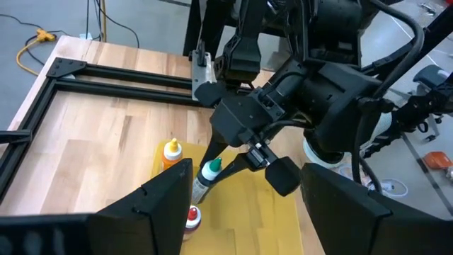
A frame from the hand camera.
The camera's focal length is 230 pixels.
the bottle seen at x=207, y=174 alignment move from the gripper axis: Left 4 cm; down 12 cm.
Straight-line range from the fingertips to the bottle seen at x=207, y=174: 23 cm.
